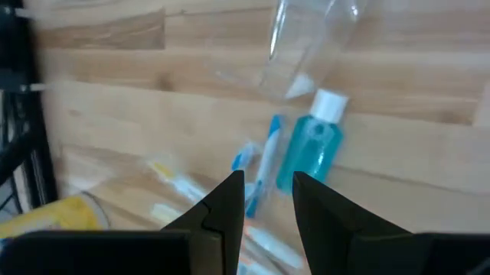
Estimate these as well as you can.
The distance separating the white cap at (331, 101) from the fingertips is 9.9 centimetres.
